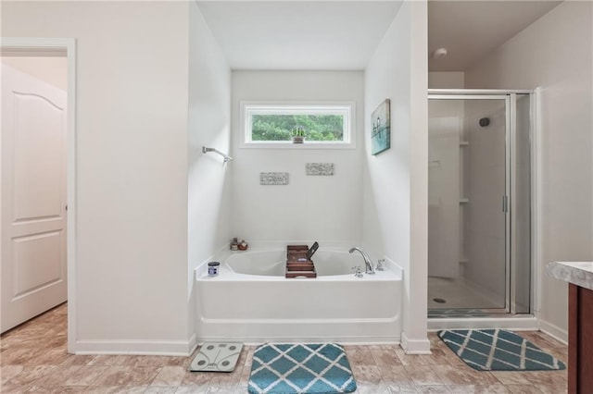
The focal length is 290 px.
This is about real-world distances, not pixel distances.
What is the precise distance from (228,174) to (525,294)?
9.13 ft

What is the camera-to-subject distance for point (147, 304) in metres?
1.89

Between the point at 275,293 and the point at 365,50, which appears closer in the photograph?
the point at 275,293

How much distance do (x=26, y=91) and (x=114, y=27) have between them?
1093mm

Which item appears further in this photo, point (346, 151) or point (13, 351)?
point (346, 151)

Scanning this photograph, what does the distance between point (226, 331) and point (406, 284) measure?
1.28m

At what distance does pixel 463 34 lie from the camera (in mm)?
2428

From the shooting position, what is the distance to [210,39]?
2.31m

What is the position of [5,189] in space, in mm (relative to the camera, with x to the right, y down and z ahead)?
(-2184, -59, 2184)

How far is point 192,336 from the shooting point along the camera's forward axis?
194cm

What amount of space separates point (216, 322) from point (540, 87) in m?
2.98

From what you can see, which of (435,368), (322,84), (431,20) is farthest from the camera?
(322,84)

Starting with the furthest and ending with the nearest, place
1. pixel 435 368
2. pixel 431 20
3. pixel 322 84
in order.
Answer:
pixel 322 84 → pixel 431 20 → pixel 435 368

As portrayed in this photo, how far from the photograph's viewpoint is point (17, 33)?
187 cm

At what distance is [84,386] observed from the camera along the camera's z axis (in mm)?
1577

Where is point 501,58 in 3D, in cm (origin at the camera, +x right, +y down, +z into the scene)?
(185, -125, 263)

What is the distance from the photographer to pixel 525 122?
231 centimetres

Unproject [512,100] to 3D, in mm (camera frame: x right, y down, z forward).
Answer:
(1729, -774, 2328)

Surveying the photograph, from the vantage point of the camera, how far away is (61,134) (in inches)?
104

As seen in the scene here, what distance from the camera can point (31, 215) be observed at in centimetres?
237

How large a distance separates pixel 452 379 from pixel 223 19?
2.78 meters

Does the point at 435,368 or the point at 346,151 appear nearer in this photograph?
the point at 435,368

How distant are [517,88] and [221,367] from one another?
307 centimetres
